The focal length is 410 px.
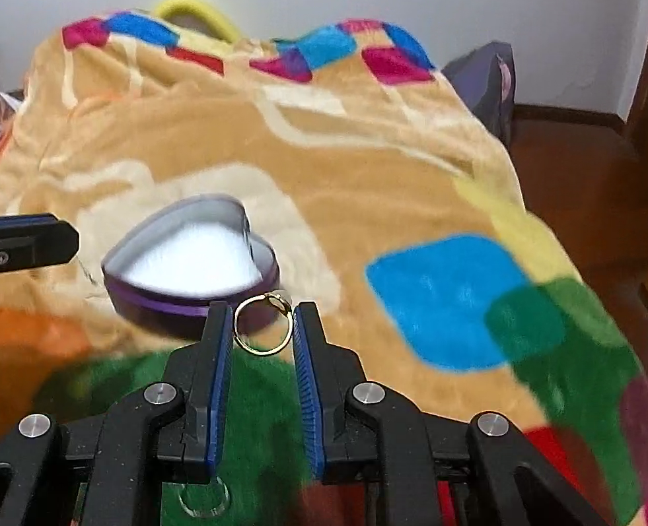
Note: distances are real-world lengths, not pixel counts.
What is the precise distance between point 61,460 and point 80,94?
0.626 meters

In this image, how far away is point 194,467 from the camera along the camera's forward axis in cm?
6.9

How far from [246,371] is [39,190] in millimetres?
255

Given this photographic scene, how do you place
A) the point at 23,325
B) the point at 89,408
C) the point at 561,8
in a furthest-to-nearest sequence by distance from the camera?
the point at 561,8
the point at 23,325
the point at 89,408

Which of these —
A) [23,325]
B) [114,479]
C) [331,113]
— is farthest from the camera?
[331,113]

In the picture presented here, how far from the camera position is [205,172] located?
31.5 centimetres

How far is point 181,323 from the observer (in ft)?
0.672

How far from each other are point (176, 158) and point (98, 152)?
8.7cm

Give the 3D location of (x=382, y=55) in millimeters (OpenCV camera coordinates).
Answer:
(113, -356, 646)

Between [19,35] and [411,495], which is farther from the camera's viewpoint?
[19,35]

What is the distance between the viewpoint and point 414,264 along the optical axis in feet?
0.832

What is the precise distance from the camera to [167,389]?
77 millimetres

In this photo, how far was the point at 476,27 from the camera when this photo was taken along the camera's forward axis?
1.322m

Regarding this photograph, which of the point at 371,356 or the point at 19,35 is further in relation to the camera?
the point at 19,35

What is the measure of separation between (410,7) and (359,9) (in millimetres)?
196

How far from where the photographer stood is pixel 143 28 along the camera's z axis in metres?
0.599

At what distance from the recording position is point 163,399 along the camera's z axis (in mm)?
74

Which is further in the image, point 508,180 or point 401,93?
point 401,93

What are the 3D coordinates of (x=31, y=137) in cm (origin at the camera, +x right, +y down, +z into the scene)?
(-42.9, -17.9, 46.9)

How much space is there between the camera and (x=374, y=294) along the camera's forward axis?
238 millimetres

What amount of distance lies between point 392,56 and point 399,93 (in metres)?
0.096

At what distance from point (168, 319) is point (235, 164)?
16.0 centimetres

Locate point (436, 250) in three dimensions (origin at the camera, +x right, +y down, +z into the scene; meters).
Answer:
(0.074, -0.007, 0.262)
